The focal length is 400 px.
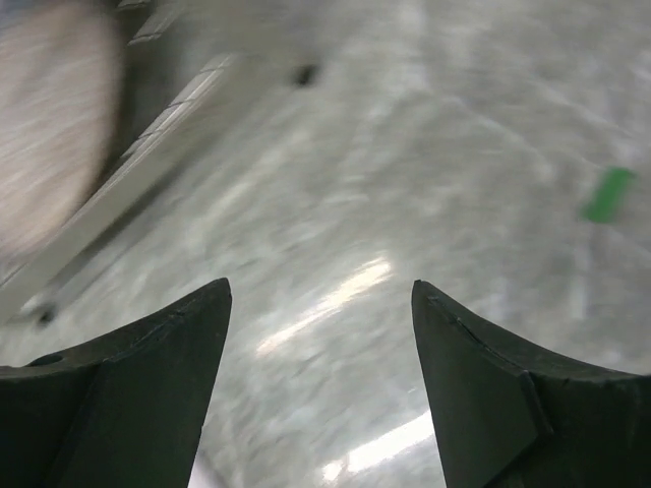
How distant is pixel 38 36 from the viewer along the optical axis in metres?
0.378

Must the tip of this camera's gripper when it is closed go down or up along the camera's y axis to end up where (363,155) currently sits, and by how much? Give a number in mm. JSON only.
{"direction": "up", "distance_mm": 81}

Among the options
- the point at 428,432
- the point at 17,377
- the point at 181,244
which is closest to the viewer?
the point at 17,377

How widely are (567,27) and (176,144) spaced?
26.6cm

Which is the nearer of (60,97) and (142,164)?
(142,164)

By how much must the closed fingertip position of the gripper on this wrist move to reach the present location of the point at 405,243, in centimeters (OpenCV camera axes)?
(5.5, -1.7, 12.5)

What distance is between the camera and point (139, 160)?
284 mm

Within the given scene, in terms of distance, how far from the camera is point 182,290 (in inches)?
13.90

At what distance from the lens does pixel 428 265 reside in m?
0.267

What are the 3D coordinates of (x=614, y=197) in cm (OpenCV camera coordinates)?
(16.0, -2.5, 22.4)

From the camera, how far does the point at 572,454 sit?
5.5 centimetres

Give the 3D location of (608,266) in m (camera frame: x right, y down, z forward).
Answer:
(0.158, 0.014, 0.226)

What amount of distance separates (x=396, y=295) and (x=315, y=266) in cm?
6.4

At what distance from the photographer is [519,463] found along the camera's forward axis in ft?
0.223

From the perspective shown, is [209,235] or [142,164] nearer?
[142,164]

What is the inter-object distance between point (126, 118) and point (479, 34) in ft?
0.892

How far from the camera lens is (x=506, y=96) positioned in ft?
0.817

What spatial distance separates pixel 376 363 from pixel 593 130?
199 millimetres

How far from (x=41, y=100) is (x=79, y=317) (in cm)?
21.5

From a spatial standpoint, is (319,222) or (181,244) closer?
(319,222)

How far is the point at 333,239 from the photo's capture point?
0.295 metres

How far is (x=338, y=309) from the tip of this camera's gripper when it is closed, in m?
0.148

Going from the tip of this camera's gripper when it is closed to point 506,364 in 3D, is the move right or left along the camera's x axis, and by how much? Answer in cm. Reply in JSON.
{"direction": "right", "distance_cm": 3.8}

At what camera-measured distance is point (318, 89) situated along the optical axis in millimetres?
301

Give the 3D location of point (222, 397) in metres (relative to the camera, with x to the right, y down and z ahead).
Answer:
(-0.094, 0.131, 0.335)

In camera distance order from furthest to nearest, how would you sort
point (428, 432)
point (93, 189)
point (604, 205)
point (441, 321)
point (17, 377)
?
1. point (93, 189)
2. point (428, 432)
3. point (604, 205)
4. point (441, 321)
5. point (17, 377)

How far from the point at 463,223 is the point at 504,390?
0.200 meters
